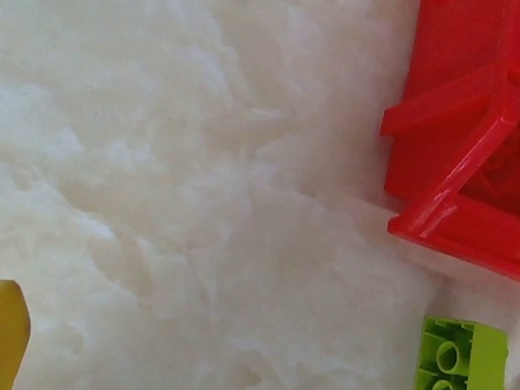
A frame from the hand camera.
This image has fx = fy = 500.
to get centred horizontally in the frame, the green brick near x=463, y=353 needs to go left.
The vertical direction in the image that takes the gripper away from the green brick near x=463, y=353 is up.
